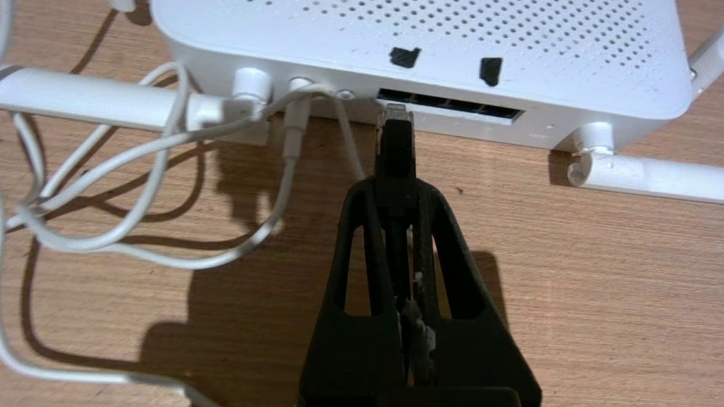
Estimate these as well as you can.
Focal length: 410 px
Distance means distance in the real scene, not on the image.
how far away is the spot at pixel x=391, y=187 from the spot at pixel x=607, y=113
9.4 centimeters
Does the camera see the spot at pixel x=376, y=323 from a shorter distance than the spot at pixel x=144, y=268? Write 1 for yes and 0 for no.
1
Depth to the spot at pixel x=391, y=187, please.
11.2 centimeters
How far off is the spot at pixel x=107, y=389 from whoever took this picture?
12.8 centimeters
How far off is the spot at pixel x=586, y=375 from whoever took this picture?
15.4 centimeters
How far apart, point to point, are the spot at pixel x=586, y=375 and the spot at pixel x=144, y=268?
16.7 centimeters
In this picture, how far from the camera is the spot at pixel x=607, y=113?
14.9 centimeters
